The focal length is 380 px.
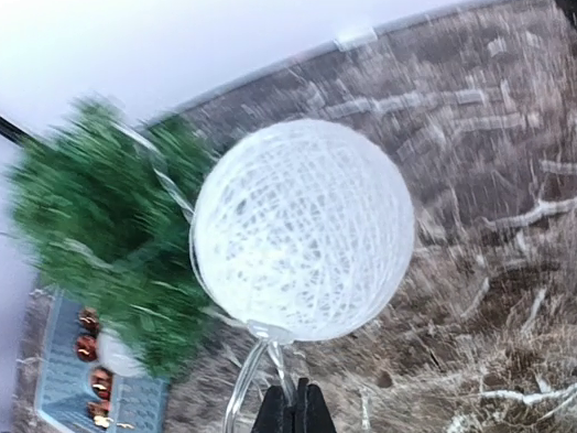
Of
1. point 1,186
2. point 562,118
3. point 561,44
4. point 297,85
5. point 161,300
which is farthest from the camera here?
point 1,186

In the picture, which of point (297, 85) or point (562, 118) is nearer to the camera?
point (562, 118)

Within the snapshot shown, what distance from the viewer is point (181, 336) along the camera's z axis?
0.858 feet

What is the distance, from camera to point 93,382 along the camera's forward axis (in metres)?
0.44

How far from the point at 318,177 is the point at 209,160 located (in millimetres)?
173

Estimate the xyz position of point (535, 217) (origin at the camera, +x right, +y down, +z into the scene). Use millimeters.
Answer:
(227, 2, 296)

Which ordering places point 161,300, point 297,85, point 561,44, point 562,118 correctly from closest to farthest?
point 161,300 < point 562,118 < point 561,44 < point 297,85

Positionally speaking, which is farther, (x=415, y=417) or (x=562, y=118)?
(x=562, y=118)

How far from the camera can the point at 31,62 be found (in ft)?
1.96

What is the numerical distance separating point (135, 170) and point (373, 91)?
0.34 metres

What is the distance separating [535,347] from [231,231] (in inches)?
11.59

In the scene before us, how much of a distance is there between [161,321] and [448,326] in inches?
9.36

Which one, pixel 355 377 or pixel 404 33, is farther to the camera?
pixel 404 33

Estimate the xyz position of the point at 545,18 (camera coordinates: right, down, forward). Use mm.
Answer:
(333, -255, 362)

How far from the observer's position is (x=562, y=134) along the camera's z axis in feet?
1.01

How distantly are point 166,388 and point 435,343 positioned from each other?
0.33m

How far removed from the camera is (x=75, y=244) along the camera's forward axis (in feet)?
0.63

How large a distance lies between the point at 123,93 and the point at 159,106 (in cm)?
8.0

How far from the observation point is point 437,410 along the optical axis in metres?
0.28

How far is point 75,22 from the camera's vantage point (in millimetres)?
525

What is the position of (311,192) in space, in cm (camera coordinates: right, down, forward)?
(0.5, -0.6, 8.6)

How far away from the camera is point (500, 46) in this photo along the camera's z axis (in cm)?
38.3

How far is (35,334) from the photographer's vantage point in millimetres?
662
